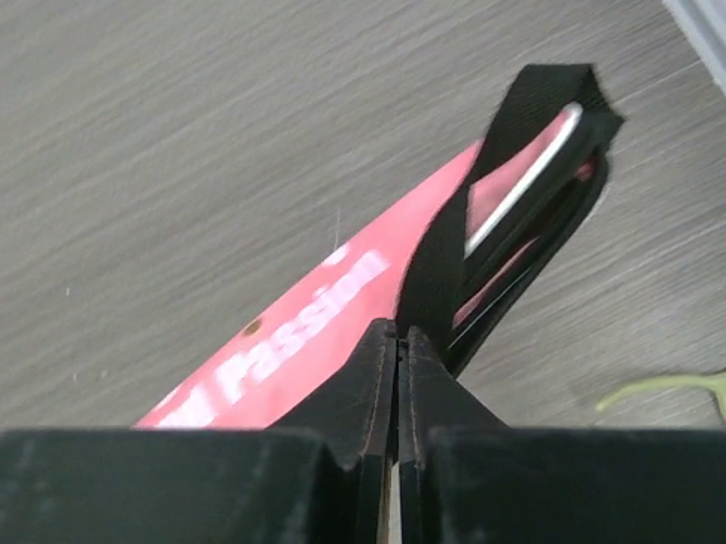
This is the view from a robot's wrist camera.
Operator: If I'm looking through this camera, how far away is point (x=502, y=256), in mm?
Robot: It's 144 mm away.
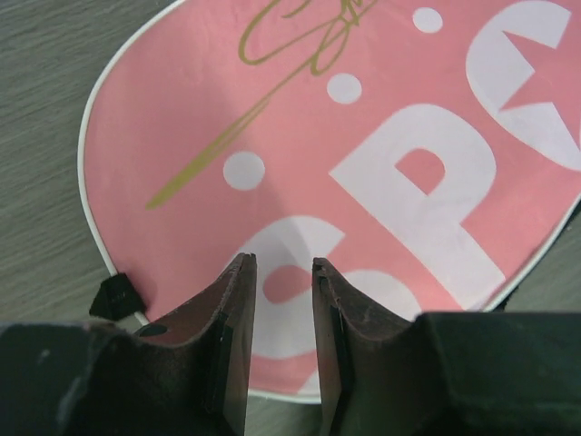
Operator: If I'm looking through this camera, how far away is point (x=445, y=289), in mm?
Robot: It's 172 mm away.
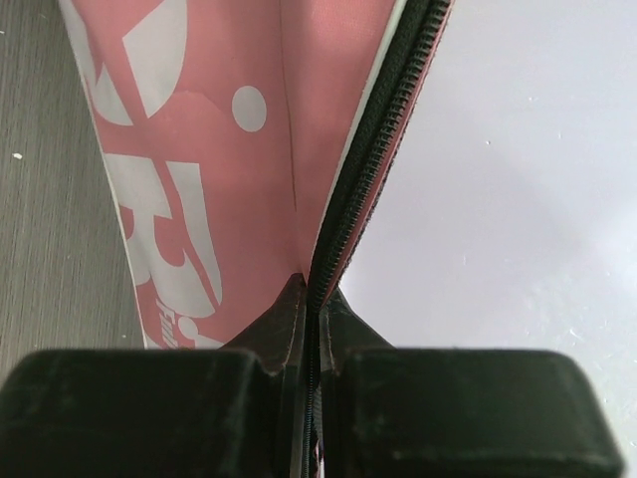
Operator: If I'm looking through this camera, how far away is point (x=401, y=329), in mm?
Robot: It's 679 mm away.
